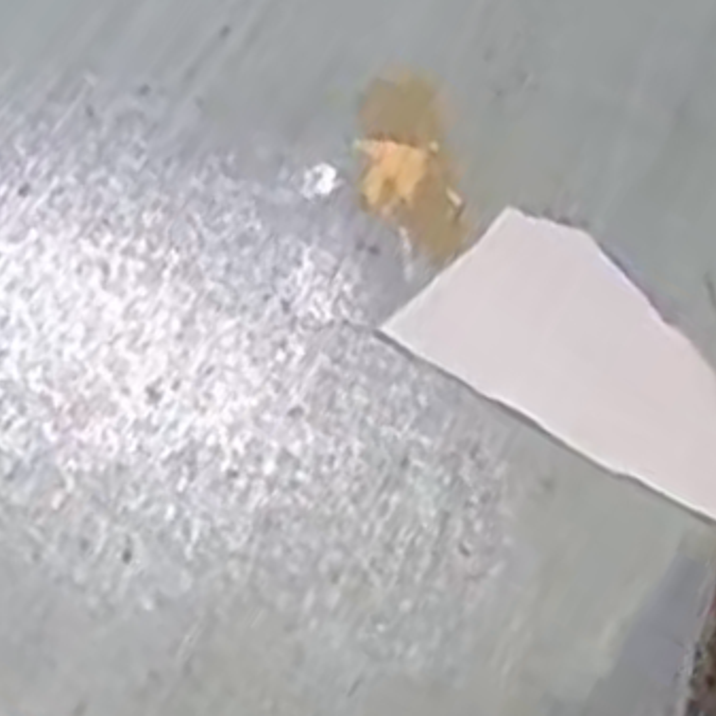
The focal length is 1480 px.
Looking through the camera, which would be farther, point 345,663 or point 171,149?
point 171,149

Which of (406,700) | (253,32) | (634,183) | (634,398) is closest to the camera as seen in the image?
(406,700)

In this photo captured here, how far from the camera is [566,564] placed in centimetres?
44.4

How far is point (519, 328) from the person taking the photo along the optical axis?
493 millimetres

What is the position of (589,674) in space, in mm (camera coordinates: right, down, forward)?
(65, 89, 419)

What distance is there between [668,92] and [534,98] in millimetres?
52

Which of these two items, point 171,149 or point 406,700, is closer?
point 406,700

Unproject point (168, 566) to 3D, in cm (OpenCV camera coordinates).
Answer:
(-5.5, 6.0, 44.1)

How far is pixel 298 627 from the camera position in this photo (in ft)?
1.413

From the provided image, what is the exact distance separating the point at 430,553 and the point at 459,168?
15.8cm

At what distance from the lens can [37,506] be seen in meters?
0.452

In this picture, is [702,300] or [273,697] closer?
[273,697]

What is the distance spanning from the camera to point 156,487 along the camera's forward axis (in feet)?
1.500

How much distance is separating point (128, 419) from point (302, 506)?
63 mm

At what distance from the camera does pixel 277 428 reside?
18.55 inches

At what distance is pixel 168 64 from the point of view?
0.569 metres

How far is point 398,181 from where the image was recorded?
21.01 inches

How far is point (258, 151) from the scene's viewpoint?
0.541m

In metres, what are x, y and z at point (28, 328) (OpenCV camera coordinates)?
(-0.106, -0.010, 0.489)

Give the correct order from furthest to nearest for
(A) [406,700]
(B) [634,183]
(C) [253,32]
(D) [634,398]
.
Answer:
(C) [253,32]
(B) [634,183]
(D) [634,398]
(A) [406,700]

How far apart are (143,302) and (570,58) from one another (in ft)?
0.640

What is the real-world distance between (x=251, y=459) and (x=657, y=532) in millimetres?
127

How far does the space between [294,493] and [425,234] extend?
0.113 meters
